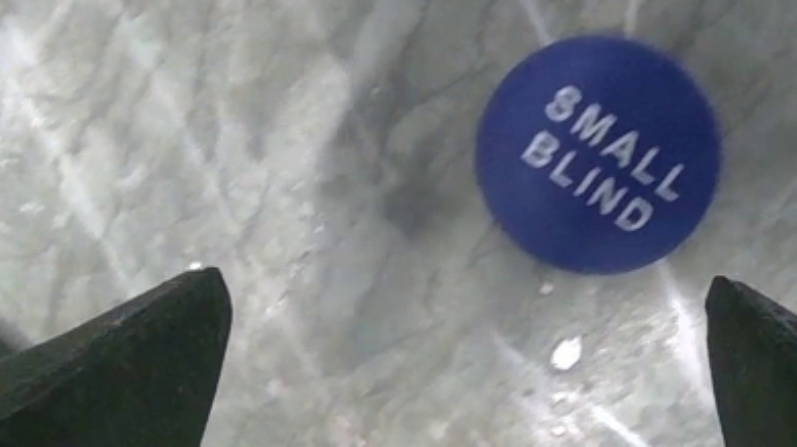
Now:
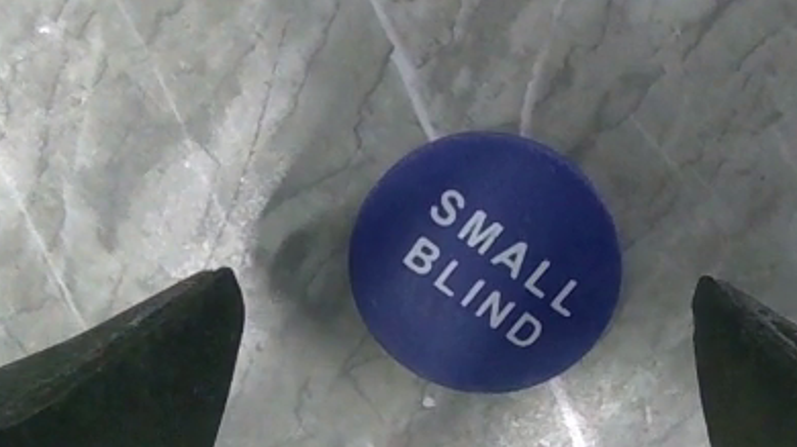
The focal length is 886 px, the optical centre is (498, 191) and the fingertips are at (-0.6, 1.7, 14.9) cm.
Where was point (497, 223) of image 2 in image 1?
[610, 115]
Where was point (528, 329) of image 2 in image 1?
[637, 214]
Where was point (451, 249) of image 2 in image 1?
[567, 142]
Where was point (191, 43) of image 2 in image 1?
out of view
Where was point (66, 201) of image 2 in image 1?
[220, 116]
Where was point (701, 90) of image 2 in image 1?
out of view
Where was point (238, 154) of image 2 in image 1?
[372, 66]
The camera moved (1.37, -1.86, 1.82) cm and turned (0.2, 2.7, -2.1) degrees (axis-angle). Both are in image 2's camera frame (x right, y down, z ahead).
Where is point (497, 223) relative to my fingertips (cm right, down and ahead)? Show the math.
In image 1: (610, 115)
Lens distortion: small
Corrected for the turn = (610, 115) rotated by (-0.2, -2.7, 2.1) degrees = (570, 122)
Parallax in y = 122 - 223 = -101 px
Pixels from centre = 122 - 191 = -69 px
Depth = (focal length * move down - pixels from centre * move ahead) / parallax = (886 * (-1.86) - (-69) * 1.82) / (-101) = (-1647.96 - (-125.58)) / (-101) = -1522.38 / (-101) = 15.1 cm
Right of the camera = (x - centre x) * depth / focal length = (497 - 498) * 15.1 / 886 = 0.0 cm
Down from the camera = (y - centre y) * depth / focal length = (223 - 191) * 15.1 / 886 = 0.5 cm
From the fingertips = (right, down, depth) - fingertips = (0.0, 0.5, 15.1) - (-0.6, 1.7, 14.9) = (0.6, -1.2, 0.2) cm
Between the fingers? maybe
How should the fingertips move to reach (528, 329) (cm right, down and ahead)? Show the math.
In image 1: (637, 214)
Lens distortion: small
Corrected for the turn = (637, 214) rotated by (-0.2, -2.7, 2.1) degrees = (594, 221)
Parallax in y = 221 - 329 = -108 px
Pixels from centre = 221 - 191 = 30 px
Depth = (focal length * move down - pixels from centre * move ahead) / parallax = (886 * (-1.86) - 30 * 1.82) / (-108) = (-1647.96 - 54.6) / (-108) = -1702.56 / (-108) = 15.8 cm
Right of the camera = (x - centre x) * depth / focal length = (528 - 498) * 15.8 / 886 = 0.5 cm
Down from the camera = (y - centre y) * depth / focal length = (329 - 191) * 15.8 / 886 = 2.5 cm
From the fingertips = (right, down, depth) - fingertips = (0.5, 2.5, 15.8) - (-0.6, 1.7, 14.9) = (1.1, 0.8, 0.9) cm
Between the fingers? maybe
